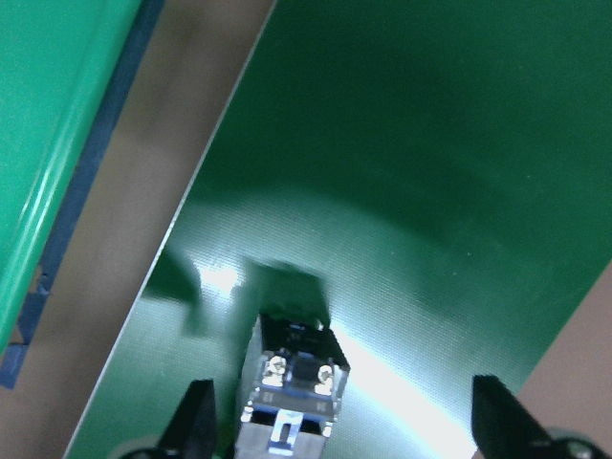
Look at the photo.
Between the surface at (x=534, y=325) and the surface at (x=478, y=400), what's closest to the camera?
the surface at (x=478, y=400)
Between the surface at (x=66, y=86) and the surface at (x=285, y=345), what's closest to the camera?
the surface at (x=285, y=345)
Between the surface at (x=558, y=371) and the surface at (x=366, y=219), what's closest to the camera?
the surface at (x=366, y=219)
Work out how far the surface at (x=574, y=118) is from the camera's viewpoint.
15.4 centimeters
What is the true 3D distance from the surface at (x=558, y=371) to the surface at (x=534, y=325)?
11.7 centimeters
